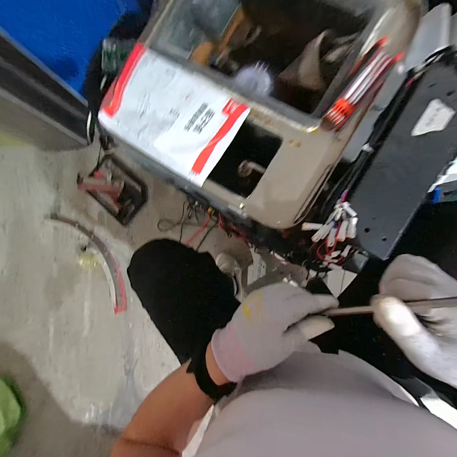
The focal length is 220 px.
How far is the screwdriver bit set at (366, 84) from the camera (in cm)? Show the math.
Edges: (386, 40), (324, 124)
Actual size ≈ 13.7 cm
Size in the image = √((386 - 324)² + (124 - 40)²) = 104 px
Depth = focal length · actual size / size in the image = 220 · 13.7 / 104 = 29.0 cm
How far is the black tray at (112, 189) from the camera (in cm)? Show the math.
Edges: (77, 174), (131, 221)
Actual size ≈ 32.4 cm
Size in the image = √((131 - 77)² + (221 - 174)²) = 72 px
Depth = focal length · actual size / size in the image = 220 · 32.4 / 72 = 99.0 cm
